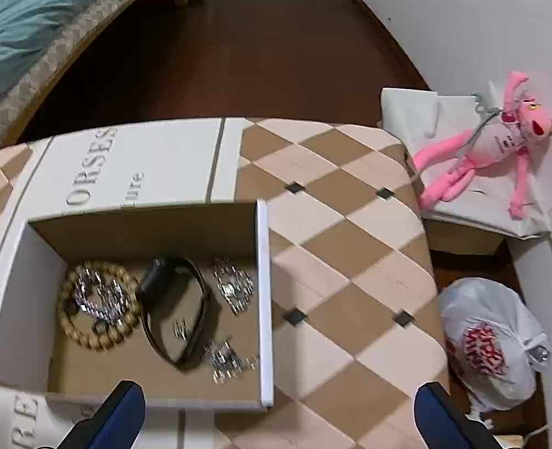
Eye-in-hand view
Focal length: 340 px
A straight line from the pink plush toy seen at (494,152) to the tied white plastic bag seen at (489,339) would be 40.7 centimeters long.
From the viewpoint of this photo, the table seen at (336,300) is 24.5 centimeters away.
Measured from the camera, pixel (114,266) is 24.6 centimeters away.
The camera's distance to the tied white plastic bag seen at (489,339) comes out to 48.4 centimeters.
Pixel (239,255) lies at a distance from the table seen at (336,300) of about 8.0 centimeters.
